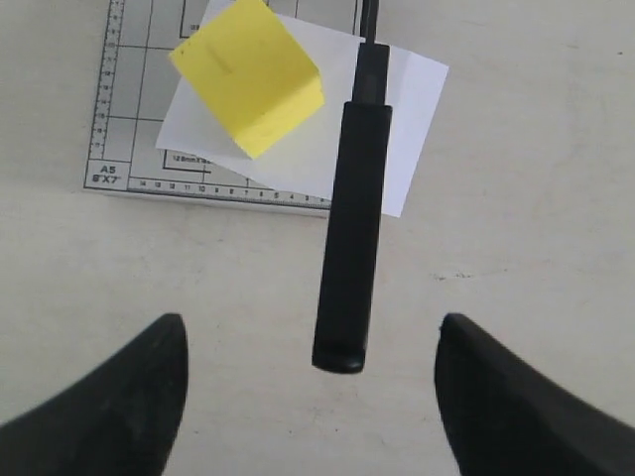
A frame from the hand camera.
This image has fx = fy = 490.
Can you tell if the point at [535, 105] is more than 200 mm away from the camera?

yes

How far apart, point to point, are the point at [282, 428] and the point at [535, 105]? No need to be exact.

Close to 290 mm.

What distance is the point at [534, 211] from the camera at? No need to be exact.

Looks like 345 mm.

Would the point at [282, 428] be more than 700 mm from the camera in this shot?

no

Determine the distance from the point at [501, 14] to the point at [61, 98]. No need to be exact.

About 338 mm.

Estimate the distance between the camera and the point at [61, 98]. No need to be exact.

384 mm, roughly.

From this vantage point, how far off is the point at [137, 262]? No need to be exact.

Maybe 367 mm.

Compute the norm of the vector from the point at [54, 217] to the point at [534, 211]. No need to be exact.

It comes to 353 mm.

